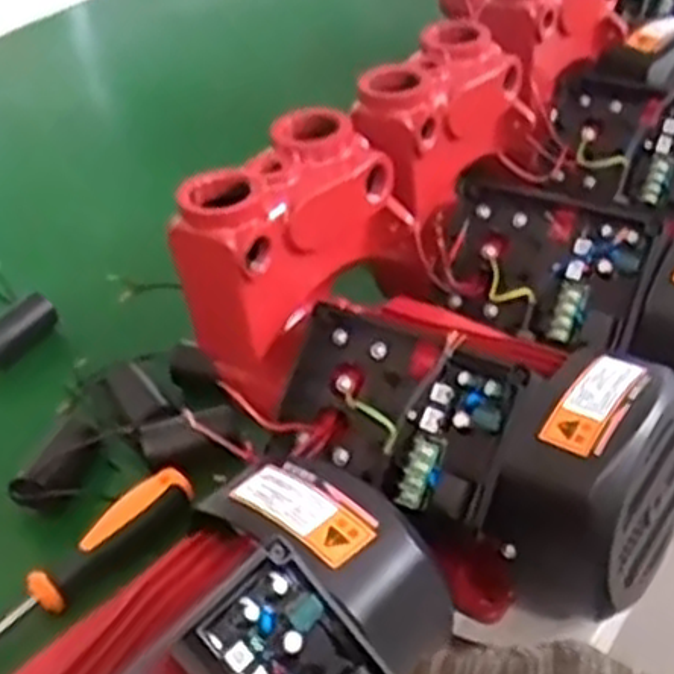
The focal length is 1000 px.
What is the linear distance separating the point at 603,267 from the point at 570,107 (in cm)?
19.6

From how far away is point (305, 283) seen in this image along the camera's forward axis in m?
0.562

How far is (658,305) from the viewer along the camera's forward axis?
0.541 metres

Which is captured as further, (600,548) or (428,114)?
(428,114)

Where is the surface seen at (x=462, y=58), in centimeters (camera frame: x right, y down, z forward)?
(7.5, -16.6, 60.2)

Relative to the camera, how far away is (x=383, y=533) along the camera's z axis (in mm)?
417

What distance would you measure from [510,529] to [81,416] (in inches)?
11.88

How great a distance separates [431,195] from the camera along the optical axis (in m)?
0.603

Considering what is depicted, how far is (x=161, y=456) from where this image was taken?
24.25 inches

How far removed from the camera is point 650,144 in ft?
2.215

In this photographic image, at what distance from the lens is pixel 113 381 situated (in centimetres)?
66.9

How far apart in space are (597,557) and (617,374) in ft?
0.286

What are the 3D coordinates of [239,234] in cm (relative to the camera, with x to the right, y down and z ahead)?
(-4.5, -4.7, 47.0)

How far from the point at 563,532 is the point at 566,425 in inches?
1.96

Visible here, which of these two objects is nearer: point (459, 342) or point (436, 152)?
point (459, 342)

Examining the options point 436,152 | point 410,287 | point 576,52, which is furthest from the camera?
point 576,52

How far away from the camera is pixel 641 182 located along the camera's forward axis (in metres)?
0.674

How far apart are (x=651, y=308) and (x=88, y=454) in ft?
1.103

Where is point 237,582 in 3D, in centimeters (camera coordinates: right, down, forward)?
(-3.7, 9.3, 38.3)

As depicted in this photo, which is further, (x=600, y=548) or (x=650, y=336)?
(x=650, y=336)

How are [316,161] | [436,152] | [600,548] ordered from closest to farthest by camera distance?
[600,548] < [316,161] < [436,152]

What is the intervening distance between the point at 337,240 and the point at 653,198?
250 millimetres

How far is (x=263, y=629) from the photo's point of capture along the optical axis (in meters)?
0.375
